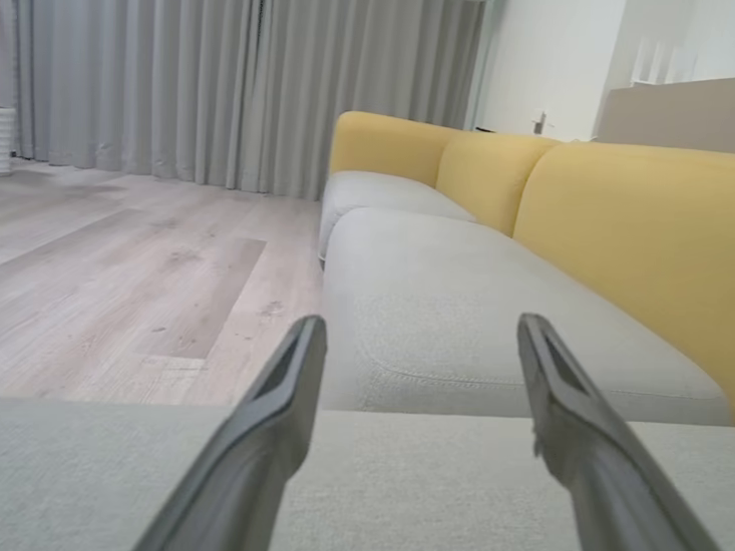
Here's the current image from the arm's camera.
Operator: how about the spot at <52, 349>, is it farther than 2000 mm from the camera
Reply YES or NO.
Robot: NO
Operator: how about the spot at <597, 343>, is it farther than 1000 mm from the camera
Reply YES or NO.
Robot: NO
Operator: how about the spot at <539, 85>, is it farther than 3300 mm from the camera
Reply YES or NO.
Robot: NO
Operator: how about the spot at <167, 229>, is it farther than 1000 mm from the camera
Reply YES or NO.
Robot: YES
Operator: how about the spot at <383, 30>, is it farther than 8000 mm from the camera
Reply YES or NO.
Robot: NO
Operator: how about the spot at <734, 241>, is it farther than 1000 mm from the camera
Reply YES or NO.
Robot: NO
